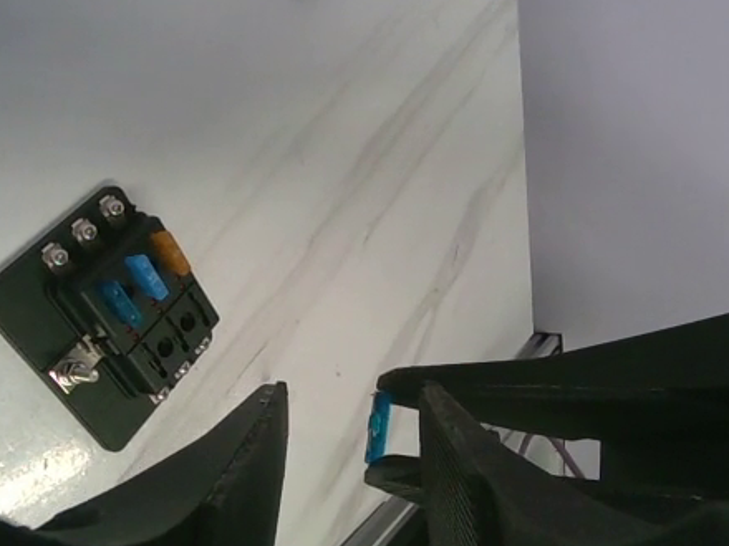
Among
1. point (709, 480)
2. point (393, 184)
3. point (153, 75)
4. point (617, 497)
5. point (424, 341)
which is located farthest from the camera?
point (424, 341)

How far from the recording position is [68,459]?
24.4 centimetres

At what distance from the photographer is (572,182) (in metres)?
0.66

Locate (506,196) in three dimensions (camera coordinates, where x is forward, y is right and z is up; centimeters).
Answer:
(61.7, 13.3, 7.2)

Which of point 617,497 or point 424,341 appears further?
point 424,341

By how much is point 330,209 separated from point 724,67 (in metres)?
0.40

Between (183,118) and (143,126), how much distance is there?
0.074 ft

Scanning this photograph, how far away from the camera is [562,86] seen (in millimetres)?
635

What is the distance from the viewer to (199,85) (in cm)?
29.5

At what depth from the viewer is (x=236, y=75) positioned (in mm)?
314

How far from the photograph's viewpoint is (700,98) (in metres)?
0.58

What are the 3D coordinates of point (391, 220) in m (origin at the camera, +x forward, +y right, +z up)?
(0.443, 0.018, 0.035)

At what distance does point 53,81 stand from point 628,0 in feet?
1.71

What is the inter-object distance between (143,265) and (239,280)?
8.6cm

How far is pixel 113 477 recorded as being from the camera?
10.30 inches

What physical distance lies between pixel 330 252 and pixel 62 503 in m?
0.20

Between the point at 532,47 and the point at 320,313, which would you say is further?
the point at 532,47

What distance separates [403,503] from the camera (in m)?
0.48

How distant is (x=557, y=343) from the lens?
30.13 inches

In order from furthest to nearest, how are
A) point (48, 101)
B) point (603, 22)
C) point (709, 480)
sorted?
point (603, 22)
point (48, 101)
point (709, 480)

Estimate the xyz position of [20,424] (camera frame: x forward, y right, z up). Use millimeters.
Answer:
(228, -125, -55)

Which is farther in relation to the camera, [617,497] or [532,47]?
[532,47]

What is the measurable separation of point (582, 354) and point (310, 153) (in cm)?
24.0
